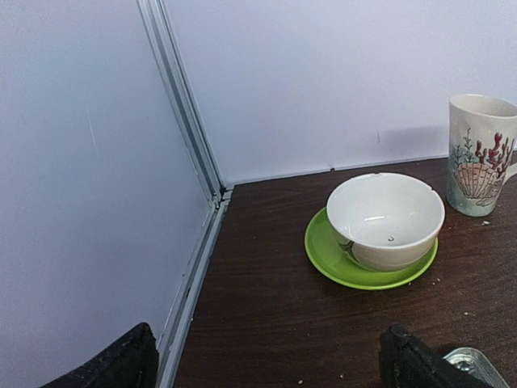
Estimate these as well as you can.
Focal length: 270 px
Camera view: the shell-printed mug at [483, 121] left or right of the gripper?
=> right
Camera view: the green saucer at [329, 258] left or right of the gripper?
=> right
Camera view: the white bowl at [386, 216] left or right of the gripper?
=> right
How far should the fingers shift up or down, in the wrist frame, to be in line with the shell-printed mug at [483, 121] in cm?
=> up: 7.6
From the tips of the fingers, how far forward along the approach axis is the green saucer at [329, 258] in cm? Leave out the unit.
=> 17.1
